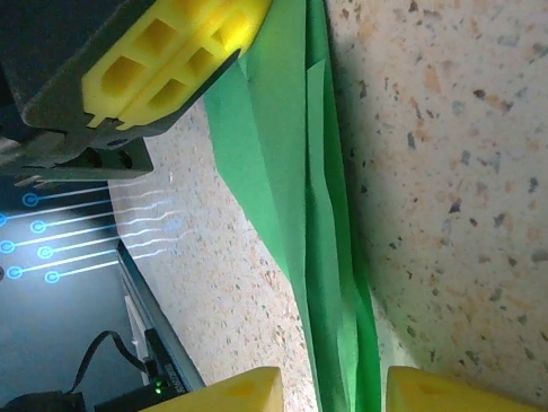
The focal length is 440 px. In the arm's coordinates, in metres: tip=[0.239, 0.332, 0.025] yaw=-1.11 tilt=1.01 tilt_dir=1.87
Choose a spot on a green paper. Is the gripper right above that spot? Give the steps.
Green paper: pixel (272, 106)
Going straight down, the gripper lands at: (362, 376)
Error right in the picture: about -0.039 m
Error up in the picture: about 0.055 m
Picture right, in the arm's axes = (cos(yaw), sin(yaw)) = (cos(-1.11), sin(-1.11)) = (0.445, -0.896)
Picture up, in the arm's axes = (-sin(yaw), cos(yaw)) = (0.896, 0.445)
Move = error right * picture right + error up * picture up = -0.039 * (0.445, -0.896) + 0.055 * (0.896, 0.445) = (0.032, 0.059) m
Target = tip + move = (0.239, 0.332) + (0.032, 0.059) = (0.271, 0.391) m
Distance to move = sqrt(0.032^2 + 0.059^2) = 0.067 m
Lined up (within 0.02 m)? 0.067 >= 0.02, so no
